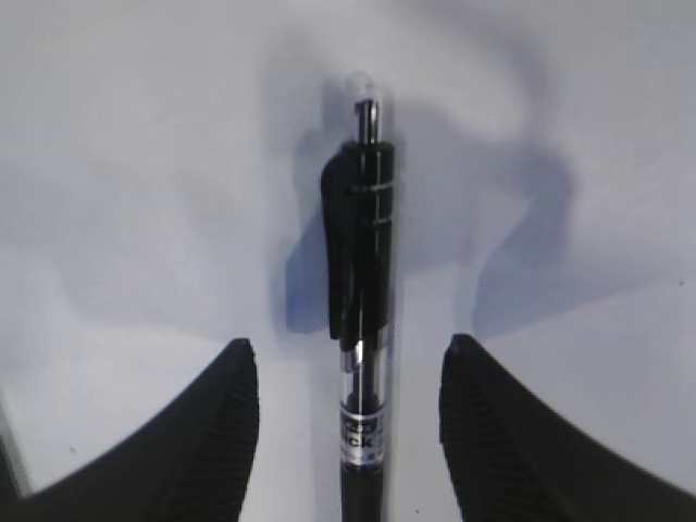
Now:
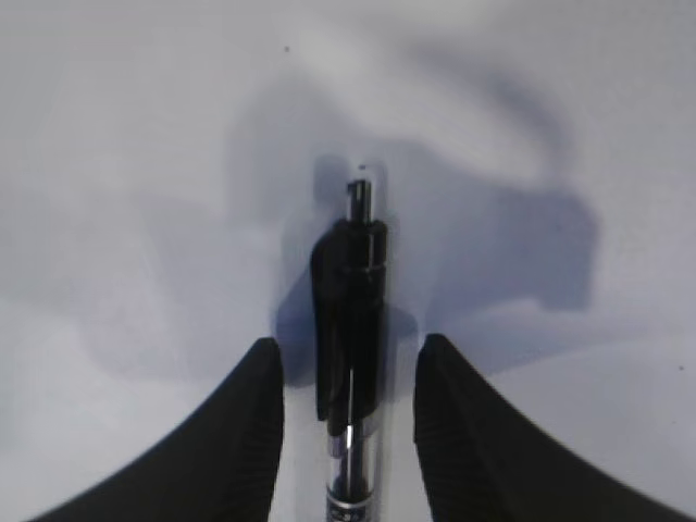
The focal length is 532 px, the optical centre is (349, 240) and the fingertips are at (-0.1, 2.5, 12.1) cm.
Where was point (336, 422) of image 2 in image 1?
[348, 339]
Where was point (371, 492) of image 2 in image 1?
[382, 405]
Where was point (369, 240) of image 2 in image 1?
[376, 160]
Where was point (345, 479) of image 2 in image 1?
[357, 392]
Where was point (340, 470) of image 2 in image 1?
[353, 384]
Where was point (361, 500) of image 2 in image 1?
[373, 412]
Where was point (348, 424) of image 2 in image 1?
[359, 340]
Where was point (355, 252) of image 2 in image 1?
[363, 172]
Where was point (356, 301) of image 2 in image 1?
[365, 219]
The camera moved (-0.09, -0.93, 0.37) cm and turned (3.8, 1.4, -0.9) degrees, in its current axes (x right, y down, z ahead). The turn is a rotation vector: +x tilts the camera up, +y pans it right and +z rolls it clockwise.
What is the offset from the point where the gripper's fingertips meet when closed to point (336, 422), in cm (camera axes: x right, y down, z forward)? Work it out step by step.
In image 1: (348, 339)
Lens distortion: small
With the camera's turn undone = (348, 339) rotated by (-3.8, -1.4, 0.9) degrees = (333, 376)
Parallax in y = 376 - 422 = -46 px
Pixels from centre = 376 - 240 = 136 px
Depth = (focal length * move down - pixels from centre * move ahead) / parallax = (532 * (-0.93) - 136 * 0.37) / (-46) = (-494.76 - 50.32) / (-46) = -545.08 / (-46) = 11.8 cm
Right of the camera = (x - centre x) * depth / focal length = (336 - 349) * 11.8 / 532 = -0.3 cm
Down from the camera = (y - centre y) * depth / focal length = (422 - 240) * 11.8 / 532 = 4.0 cm
From the fingertips = (right, down, depth) - fingertips = (-0.3, 4.0, 11.8) - (-0.1, 2.5, 12.1) = (-0.2, 1.5, -0.3) cm
Would closing now pinch that exact spot? maybe
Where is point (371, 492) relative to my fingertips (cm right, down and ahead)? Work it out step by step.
In image 1: (382, 405)
Lens distortion: small
With the camera's turn undone = (382, 405) rotated by (-3.8, -1.4, 0.9) degrees = (367, 445)
Parallax in y = 445 - 492 = -47 px
Pixels from centre = 445 - 240 = 205 px
Depth = (focal length * move down - pixels from centre * move ahead) / parallax = (532 * (-0.93) - 205 * 0.37) / (-47) = (-494.76 - 75.85) / (-47) = -570.61 / (-47) = 12.1 cm
Right of the camera = (x - centre x) * depth / focal length = (371 - 349) * 12.1 / 532 = 0.5 cm
Down from the camera = (y - centre y) * depth / focal length = (492 - 240) * 12.1 / 532 = 5.7 cm
From the fingertips = (right, down, depth) - fingertips = (0.5, 5.7, 12.1) - (-0.1, 2.5, 12.1) = (0.6, 3.2, 0.0) cm
Would closing now pinch that exact spot? no
